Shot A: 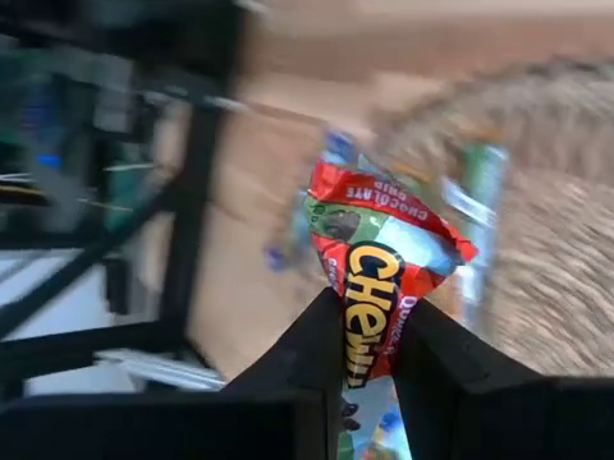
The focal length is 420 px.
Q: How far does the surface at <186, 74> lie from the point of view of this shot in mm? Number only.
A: 469
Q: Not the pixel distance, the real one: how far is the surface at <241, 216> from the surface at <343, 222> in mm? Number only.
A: 391
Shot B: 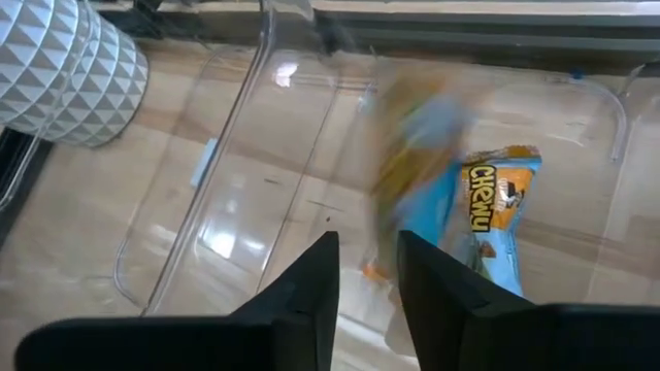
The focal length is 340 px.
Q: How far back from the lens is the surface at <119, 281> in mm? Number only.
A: 289
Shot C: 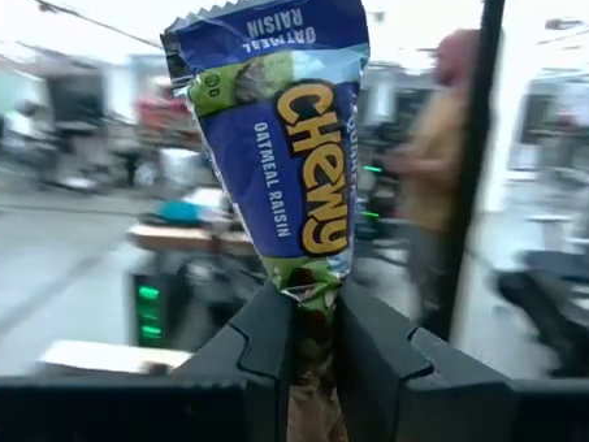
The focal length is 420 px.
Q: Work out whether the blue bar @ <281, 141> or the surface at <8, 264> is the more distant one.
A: surface at <8, 264>
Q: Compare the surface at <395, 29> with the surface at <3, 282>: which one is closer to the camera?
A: surface at <3, 282>
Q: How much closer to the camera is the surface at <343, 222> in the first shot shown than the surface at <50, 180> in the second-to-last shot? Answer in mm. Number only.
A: 288
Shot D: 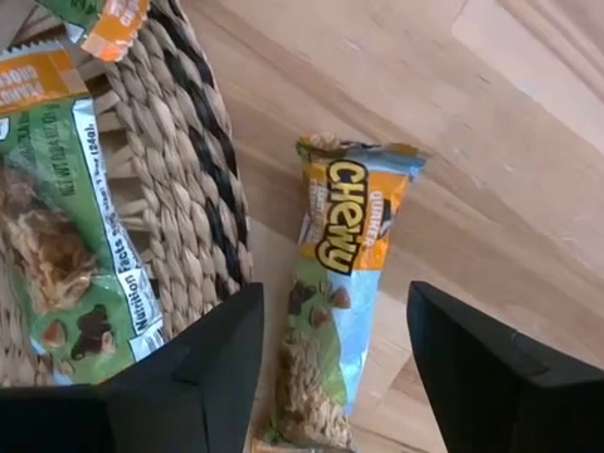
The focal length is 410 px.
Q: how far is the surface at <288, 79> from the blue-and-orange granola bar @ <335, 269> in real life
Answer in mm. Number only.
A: 65
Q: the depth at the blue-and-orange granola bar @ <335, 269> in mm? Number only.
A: 134
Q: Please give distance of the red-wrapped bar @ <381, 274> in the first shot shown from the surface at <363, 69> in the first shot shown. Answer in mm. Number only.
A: 282
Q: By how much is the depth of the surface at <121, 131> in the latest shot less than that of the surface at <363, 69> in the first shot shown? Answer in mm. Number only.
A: 202
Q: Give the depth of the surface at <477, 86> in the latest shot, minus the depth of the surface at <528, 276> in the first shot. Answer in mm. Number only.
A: -84
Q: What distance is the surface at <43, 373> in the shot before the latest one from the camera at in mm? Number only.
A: 807
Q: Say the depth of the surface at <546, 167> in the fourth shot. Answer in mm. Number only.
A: 159
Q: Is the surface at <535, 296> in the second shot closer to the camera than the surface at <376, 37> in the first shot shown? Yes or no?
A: Yes.
